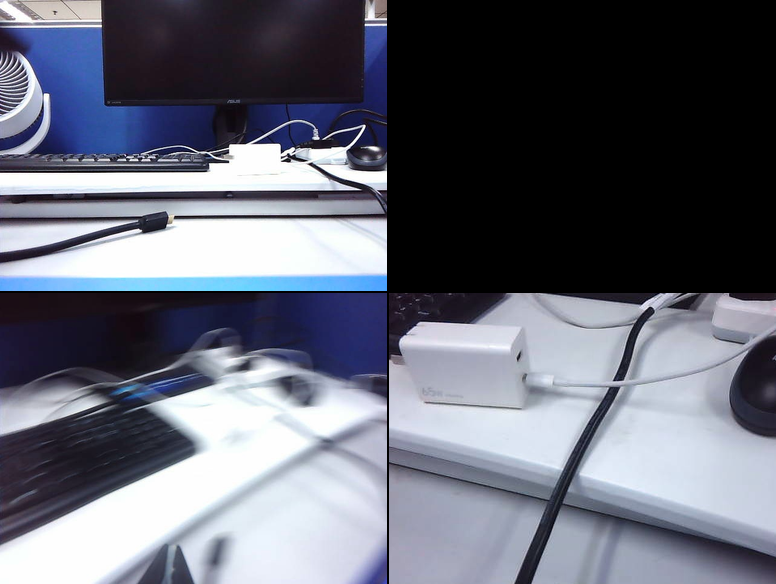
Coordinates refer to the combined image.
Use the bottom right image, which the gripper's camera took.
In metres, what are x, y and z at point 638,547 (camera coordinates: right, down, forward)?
(0.032, 0.062, 0.208)

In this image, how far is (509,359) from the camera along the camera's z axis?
0.716 feet

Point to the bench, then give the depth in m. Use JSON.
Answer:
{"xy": [674, 461], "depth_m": 0.211}

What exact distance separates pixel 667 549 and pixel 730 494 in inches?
1.87

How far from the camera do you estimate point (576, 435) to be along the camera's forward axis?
9.08 inches

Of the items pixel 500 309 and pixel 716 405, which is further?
pixel 500 309

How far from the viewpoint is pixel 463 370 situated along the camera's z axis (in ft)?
0.75

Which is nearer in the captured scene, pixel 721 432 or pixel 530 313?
pixel 721 432

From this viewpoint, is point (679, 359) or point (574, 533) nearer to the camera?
point (574, 533)

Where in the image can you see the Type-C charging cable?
(601, 383)

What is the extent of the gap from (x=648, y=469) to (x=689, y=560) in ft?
0.18

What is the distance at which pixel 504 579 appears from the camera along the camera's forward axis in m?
0.20

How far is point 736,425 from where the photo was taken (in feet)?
0.77

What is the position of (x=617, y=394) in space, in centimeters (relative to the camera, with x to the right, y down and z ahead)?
(2.5, -3.1, 26.3)

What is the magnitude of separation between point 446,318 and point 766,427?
0.862ft

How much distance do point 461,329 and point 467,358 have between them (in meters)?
0.02

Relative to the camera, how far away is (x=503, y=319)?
0.36 m

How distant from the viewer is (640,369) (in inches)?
11.36

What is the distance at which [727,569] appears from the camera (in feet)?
0.65
